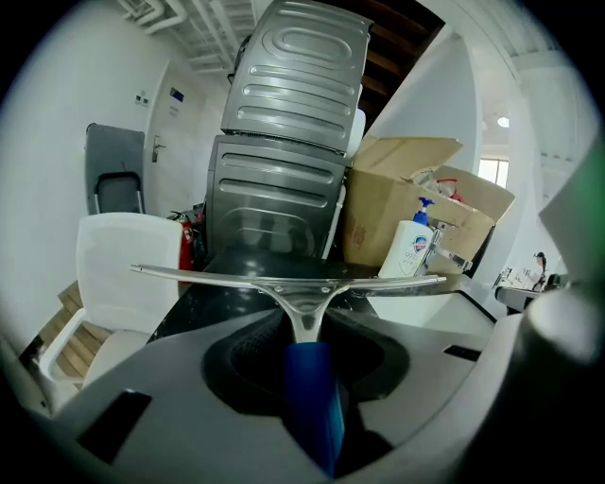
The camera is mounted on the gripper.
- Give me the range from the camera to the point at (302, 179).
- 19.8in
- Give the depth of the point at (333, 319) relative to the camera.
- 3.3in
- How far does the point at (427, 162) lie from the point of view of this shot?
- 11.6in
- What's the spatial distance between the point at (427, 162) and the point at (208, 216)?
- 30.8in
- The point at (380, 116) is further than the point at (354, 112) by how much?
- 36.9in
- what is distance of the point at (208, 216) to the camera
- 20.4in
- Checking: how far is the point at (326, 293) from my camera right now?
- 4.5in
